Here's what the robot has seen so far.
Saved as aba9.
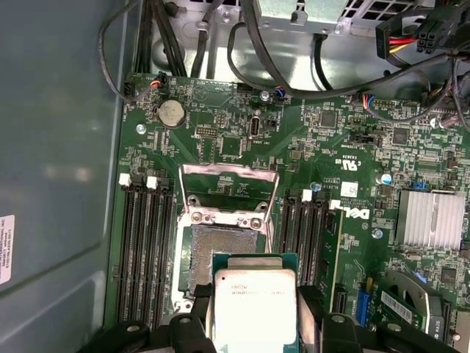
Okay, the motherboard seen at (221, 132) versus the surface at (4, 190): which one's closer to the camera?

the surface at (4, 190)

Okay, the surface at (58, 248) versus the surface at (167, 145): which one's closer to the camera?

the surface at (58, 248)

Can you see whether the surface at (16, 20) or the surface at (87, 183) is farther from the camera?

the surface at (87, 183)

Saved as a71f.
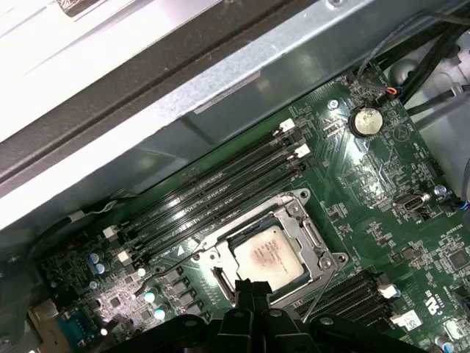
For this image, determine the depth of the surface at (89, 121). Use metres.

0.071 m

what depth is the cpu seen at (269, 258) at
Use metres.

0.211 m

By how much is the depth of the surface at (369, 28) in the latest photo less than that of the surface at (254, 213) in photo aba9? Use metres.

0.077 m

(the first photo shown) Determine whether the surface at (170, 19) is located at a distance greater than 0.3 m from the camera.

no

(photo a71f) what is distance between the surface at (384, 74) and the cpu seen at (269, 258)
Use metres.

0.171 m

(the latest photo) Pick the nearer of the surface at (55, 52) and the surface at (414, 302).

the surface at (414, 302)

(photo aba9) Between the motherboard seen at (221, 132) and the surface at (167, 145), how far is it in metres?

0.044 m

